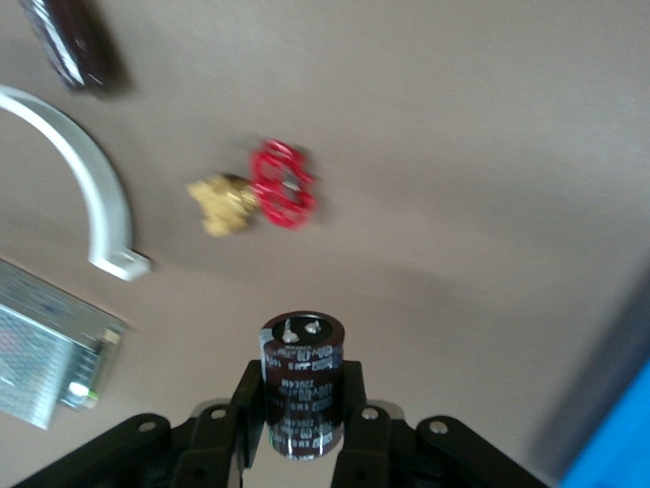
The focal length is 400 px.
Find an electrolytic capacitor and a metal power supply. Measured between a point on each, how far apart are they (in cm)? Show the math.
Electrolytic capacitor: at (303, 381), depth ≈ 13.4 cm
Metal power supply: at (46, 356), depth ≈ 28.5 cm
Difference in the image plane ≈ 20.1 cm
Depth difference = 28.5 - 13.4 = 15.1 cm
Straight-line distance = sqrt(difference in the image plane^2 + depth difference^2) = sqrt(20.1^2 + 15.1^2) = 25.1 cm
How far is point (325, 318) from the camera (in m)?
0.154
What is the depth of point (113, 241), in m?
0.267
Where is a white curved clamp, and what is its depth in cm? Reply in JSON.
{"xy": [98, 199], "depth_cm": 25.0}
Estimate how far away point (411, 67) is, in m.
0.226
